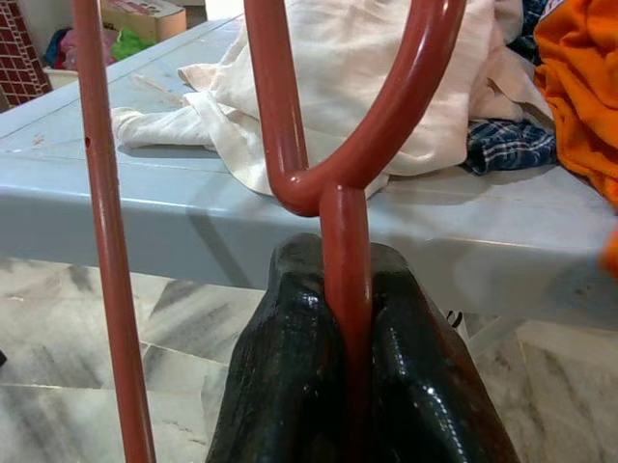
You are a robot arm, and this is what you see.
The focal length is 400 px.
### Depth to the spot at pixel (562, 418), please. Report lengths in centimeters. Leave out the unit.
87.7

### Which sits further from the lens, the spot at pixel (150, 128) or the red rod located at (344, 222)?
spot at pixel (150, 128)

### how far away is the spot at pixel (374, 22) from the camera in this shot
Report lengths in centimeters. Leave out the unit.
18.9

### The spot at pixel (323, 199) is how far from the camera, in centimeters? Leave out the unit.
6.7

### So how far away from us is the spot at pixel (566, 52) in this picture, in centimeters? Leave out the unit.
22.0

